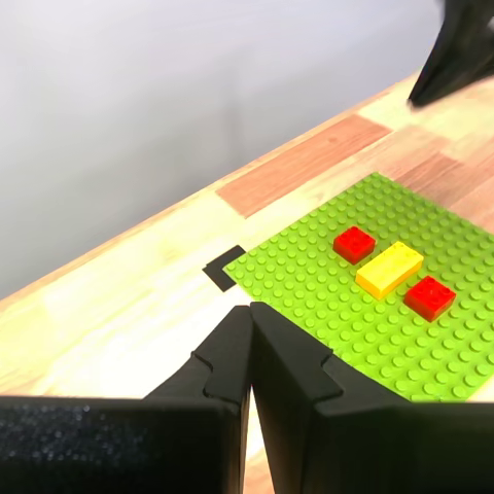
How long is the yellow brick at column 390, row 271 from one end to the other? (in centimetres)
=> Approximately 7.0 centimetres.
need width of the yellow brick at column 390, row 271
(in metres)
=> Around 0.036 metres across.
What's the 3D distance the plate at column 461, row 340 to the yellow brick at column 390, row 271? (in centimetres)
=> That's roughly 8.9 centimetres.
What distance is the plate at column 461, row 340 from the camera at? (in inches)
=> That's 14.7 inches.
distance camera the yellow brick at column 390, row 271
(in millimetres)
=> The camera is 414 millimetres from the yellow brick at column 390, row 271.
